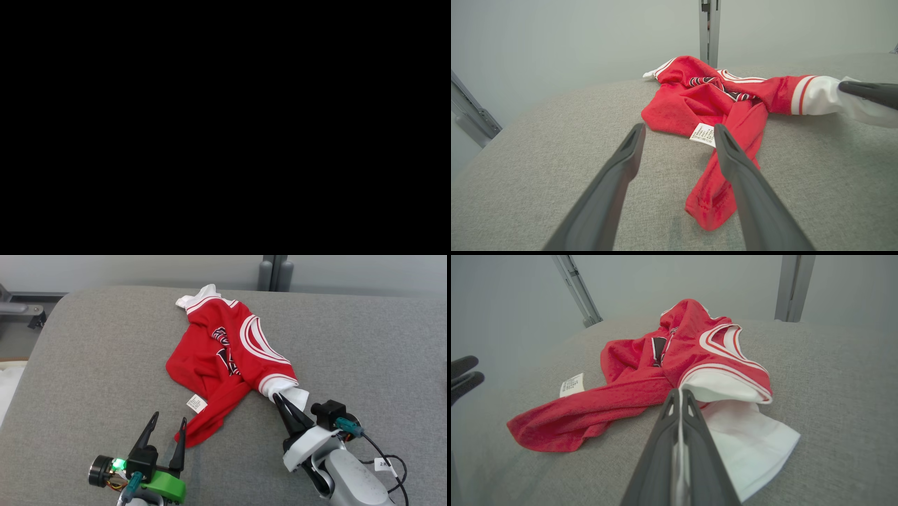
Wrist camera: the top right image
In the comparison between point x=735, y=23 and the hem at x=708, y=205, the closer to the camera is the hem at x=708, y=205.
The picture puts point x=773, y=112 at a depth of 9.9 in.
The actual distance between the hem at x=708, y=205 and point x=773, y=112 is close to 7.3 in.
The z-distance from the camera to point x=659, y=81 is 13.9 in.
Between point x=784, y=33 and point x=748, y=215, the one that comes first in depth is point x=748, y=215.
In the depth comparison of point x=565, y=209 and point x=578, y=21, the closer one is point x=565, y=209.
